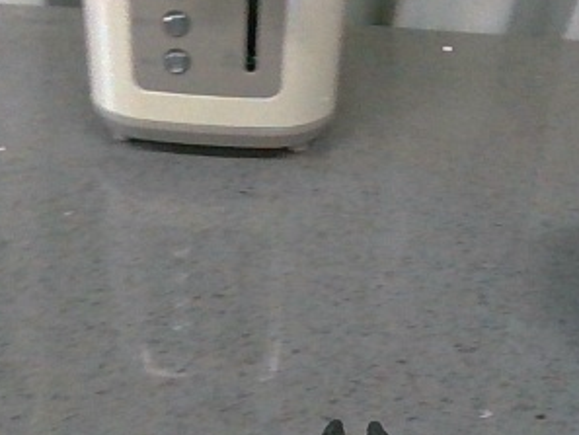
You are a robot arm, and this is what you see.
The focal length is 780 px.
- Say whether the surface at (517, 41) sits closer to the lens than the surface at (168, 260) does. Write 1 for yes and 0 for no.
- 0
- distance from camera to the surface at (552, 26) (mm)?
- In camera coordinates, the surface at (552, 26) has a depth of 732 millimetres.
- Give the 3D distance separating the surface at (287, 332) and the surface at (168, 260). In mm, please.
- Straight-line distance, the surface at (287, 332) to the surface at (168, 260): 79 millimetres.
